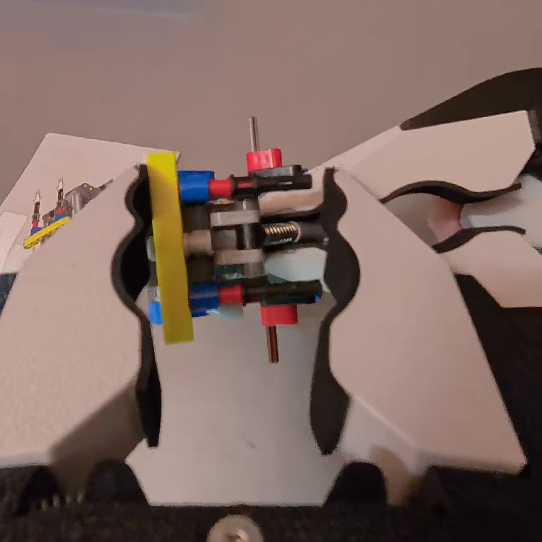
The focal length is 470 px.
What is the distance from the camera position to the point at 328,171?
129 mm

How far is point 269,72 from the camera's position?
0.32m

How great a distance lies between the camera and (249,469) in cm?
25.8

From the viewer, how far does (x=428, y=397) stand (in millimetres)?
74

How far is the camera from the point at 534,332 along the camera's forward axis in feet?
0.53

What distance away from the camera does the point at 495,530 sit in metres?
0.06

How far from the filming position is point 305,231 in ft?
0.51

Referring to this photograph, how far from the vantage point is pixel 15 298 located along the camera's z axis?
85 mm

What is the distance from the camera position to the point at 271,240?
0.15m
